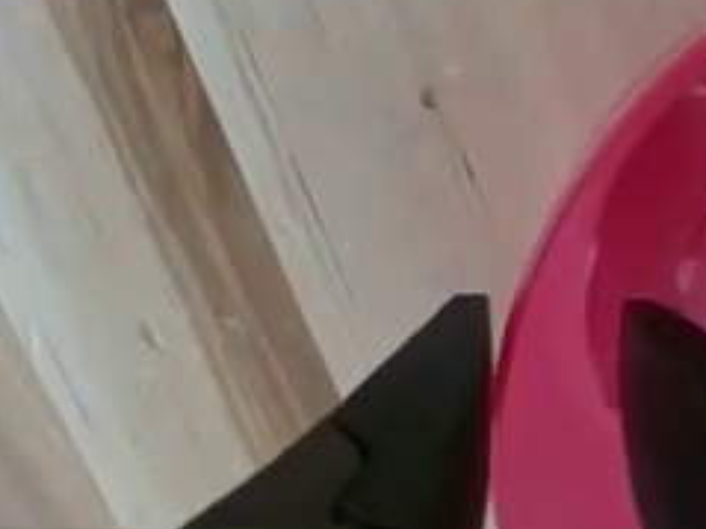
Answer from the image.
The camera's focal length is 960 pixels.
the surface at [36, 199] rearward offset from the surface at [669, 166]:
2.2 cm
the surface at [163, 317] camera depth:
16.1 cm
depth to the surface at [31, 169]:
15.5 cm
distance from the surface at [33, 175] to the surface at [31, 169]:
0.1 cm
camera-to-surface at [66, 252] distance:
15.9 cm
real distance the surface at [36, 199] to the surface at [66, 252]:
1.0 cm
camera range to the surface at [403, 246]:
15.3 cm
